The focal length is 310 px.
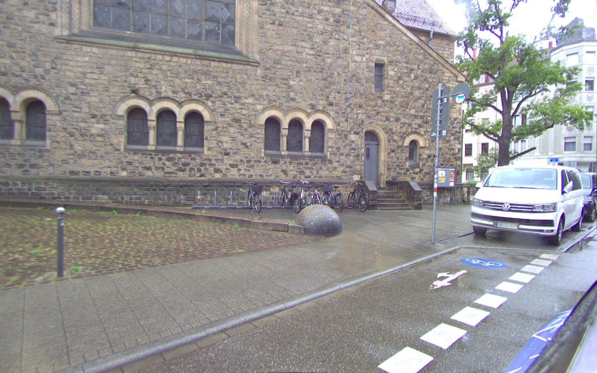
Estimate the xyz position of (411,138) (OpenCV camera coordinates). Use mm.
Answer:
(6138, -2228, 16165)

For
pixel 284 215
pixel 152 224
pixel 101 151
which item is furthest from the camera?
pixel 101 151

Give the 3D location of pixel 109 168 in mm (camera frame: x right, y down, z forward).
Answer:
(-6822, -529, 11379)

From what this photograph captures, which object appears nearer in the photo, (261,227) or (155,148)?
(261,227)

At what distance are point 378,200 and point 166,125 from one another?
9.16m

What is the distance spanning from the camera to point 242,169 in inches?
503

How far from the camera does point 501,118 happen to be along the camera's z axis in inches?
1502

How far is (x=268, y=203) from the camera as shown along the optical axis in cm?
1296

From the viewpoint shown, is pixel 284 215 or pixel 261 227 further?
pixel 284 215

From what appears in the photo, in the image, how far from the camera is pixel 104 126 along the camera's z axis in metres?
11.3

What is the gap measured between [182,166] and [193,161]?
0.45m

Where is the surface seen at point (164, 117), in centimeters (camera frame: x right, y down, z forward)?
(-515, -252, 1225)

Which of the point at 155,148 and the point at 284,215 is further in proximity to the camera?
the point at 155,148

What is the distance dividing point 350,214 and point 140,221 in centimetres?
686

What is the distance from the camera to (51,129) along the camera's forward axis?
10.9 meters

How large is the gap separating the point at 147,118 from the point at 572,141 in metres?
49.7

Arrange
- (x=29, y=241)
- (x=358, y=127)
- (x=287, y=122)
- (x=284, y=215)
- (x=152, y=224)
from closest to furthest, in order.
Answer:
(x=29, y=241), (x=152, y=224), (x=284, y=215), (x=287, y=122), (x=358, y=127)

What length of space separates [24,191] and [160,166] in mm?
4411

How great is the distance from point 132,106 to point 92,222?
569 cm

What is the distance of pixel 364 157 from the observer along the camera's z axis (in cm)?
1573

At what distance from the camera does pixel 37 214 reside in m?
8.23

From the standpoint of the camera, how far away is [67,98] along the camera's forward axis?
35.9ft

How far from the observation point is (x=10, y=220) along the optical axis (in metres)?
7.33
